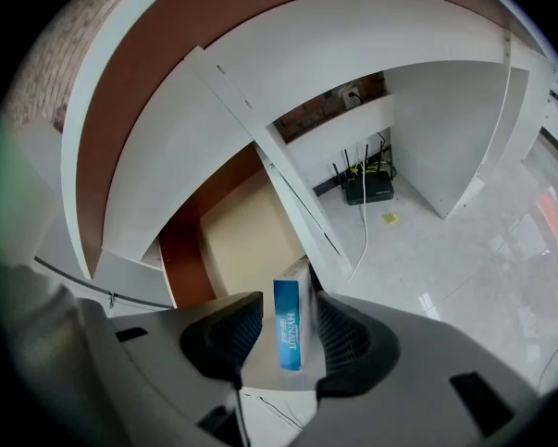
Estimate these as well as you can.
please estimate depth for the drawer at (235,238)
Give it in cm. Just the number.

31.4

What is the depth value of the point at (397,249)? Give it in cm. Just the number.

67.0

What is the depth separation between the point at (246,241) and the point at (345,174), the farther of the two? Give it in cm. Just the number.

64.7

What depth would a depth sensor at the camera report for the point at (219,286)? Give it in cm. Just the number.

31.9

